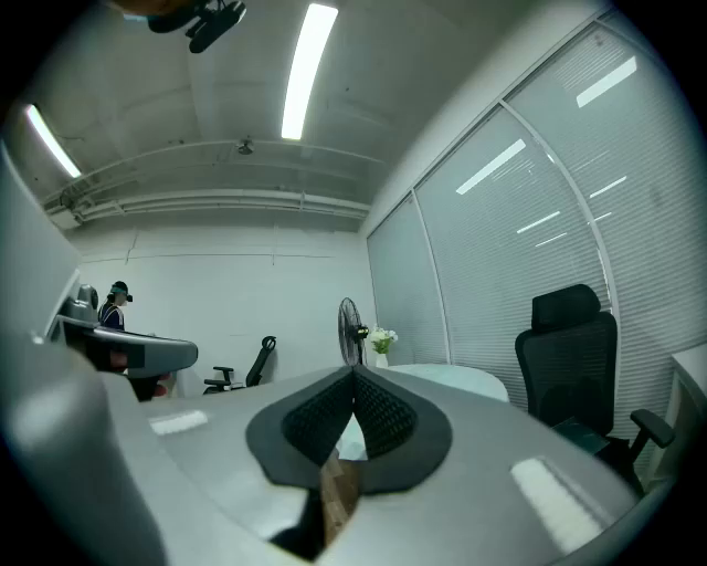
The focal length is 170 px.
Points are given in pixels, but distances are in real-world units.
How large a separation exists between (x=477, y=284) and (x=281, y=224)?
2608 mm

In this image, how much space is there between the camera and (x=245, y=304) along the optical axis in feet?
6.387

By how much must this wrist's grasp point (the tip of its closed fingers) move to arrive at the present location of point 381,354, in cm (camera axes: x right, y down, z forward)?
(16.9, 37.1, 82.3)

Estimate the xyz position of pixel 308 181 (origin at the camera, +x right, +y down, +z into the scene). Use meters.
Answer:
(-0.760, -1.683, 2.515)

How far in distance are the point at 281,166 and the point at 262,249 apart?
123.3cm

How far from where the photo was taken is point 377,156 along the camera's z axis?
84.49 inches

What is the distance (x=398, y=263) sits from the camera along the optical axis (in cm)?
183.9

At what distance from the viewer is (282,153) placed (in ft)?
6.809

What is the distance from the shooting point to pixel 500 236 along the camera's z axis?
0.828 metres

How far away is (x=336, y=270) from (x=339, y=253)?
0.965 feet

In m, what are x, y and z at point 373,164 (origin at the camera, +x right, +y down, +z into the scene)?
(0.304, -1.806, 2.245)

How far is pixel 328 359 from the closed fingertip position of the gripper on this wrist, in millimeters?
2260

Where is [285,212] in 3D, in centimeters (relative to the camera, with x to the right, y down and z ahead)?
(-111.7, -113.0, 250.4)

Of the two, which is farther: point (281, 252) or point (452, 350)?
point (281, 252)

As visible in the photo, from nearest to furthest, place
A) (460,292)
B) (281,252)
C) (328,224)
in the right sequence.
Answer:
(460,292), (281,252), (328,224)

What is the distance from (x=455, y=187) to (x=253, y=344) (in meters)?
2.684

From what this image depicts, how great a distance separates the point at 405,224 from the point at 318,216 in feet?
5.281

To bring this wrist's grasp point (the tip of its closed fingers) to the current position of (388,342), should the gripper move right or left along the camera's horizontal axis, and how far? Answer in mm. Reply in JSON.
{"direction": "right", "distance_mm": 199}

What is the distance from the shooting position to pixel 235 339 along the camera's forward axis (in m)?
1.785

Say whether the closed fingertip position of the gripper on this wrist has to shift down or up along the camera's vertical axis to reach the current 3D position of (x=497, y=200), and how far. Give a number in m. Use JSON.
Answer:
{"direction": "up", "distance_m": 0.576}

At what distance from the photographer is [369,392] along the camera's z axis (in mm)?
88

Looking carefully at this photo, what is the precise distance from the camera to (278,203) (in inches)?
79.82

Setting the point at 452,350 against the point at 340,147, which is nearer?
the point at 452,350

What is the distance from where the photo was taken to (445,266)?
1.252 metres

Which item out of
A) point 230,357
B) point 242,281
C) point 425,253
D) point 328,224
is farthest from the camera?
point 328,224

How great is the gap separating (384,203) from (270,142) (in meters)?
1.540

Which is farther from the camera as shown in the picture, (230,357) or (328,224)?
(328,224)
